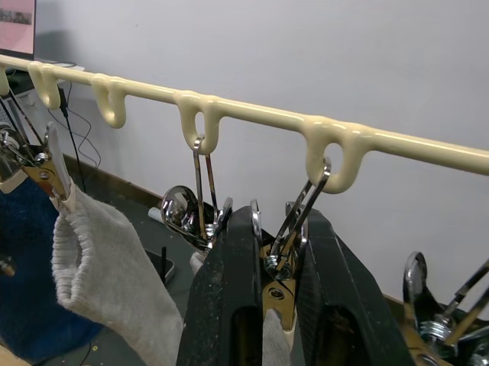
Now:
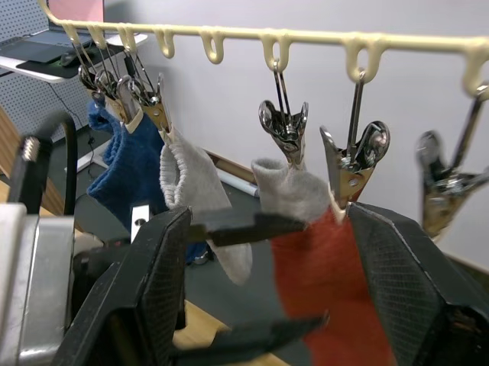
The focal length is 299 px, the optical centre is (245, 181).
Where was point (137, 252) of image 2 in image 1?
on the gripper
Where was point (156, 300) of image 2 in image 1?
on the gripper
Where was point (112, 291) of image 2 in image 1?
on the gripper
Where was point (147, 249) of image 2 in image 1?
on the gripper
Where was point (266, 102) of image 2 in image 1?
moved
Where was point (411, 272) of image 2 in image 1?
on the gripper
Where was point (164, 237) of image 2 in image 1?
on the gripper
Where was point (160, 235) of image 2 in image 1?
on the gripper
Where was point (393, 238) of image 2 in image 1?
on the gripper
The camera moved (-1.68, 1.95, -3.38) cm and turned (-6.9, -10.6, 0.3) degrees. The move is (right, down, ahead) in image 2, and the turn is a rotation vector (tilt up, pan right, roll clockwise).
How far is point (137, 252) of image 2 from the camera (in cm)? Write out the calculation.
In image 1: it moves with the camera, so can't triangulate
Depth ≈ 7.3 cm
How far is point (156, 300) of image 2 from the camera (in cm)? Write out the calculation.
In image 1: it moves with the camera, so can't triangulate
Depth ≈ 6.8 cm
